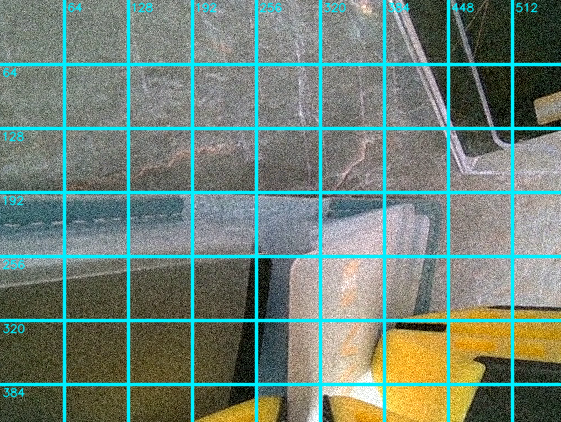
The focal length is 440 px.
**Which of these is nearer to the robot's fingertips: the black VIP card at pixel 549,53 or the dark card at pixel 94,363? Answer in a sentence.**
The dark card — that one's closer.

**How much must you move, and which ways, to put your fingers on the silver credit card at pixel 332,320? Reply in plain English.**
6 millimeters right, 14 millimeters up and 15 millimeters forward from the fingertips.

